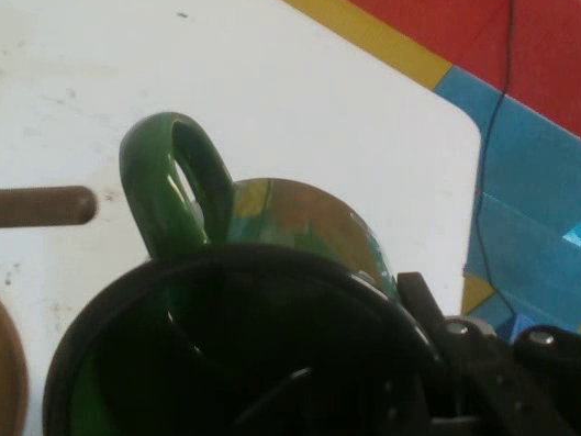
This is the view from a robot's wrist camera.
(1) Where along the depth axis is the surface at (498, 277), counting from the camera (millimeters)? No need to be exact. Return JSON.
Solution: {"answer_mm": 1072}
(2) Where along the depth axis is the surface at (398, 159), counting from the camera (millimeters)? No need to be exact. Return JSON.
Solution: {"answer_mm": 509}
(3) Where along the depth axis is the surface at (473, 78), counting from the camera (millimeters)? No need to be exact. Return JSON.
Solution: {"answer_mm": 841}
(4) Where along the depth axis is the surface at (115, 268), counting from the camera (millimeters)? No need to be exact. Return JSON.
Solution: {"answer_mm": 344}
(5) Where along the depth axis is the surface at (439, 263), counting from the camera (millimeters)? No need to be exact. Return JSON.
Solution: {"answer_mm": 461}
